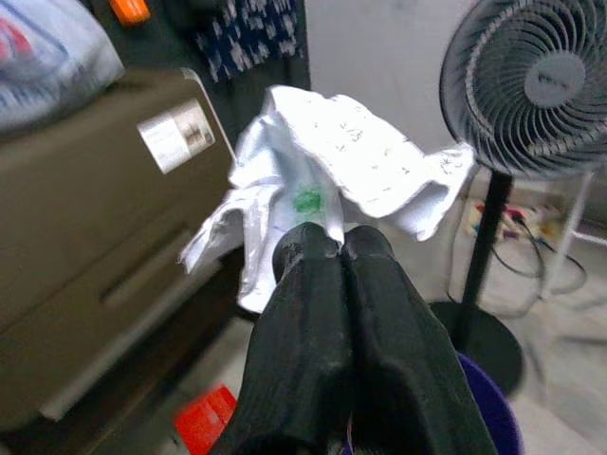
Prompt: From where this photo was taken, how far away is pixel (109,431)?
Options: 429 millimeters | 95 millimeters | 45 millimeters | 202 millimeters
Response: 429 millimeters

Prompt: From where this photo was taken, how far away is pixel (545,193)?
Options: 2199 millimeters | 1257 millimeters
Response: 1257 millimeters

Prompt: From where this photo was taken, how far away is pixel (529,235)?
Options: 337 millimeters | 513 millimeters | 1188 millimeters | 781 millimeters
Response: 1188 millimeters

Prompt: From where this photo was taken, how far away is pixel (158,112)?
Options: 426 millimeters | 759 millimeters
Response: 426 millimeters

